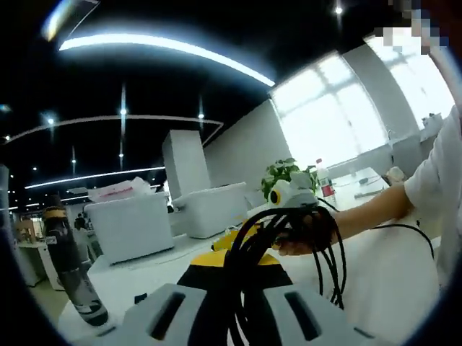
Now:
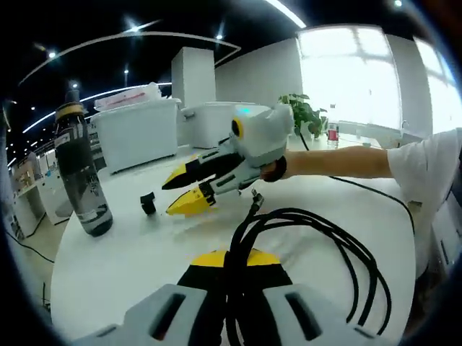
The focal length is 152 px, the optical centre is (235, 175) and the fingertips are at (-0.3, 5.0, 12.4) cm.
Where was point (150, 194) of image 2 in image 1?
[144, 294]
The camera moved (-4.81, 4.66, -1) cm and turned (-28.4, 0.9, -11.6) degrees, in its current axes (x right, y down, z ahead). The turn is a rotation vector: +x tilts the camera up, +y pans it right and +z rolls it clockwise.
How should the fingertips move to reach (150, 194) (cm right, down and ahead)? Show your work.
In image 1: (144, 294)
Lens distortion: too large to triangulate
Depth ≈ 30.4 cm
Right of the camera ≈ -19.3 cm
Down from the camera ≈ 4.2 cm
From the fingertips = (right, down, depth) − fingertips = (-19.3, 4.2, 30.4) − (-0.3, 5.0, 12.4) = (-19.0, -0.8, 18.0) cm
Is that point where the fingertips would close? no
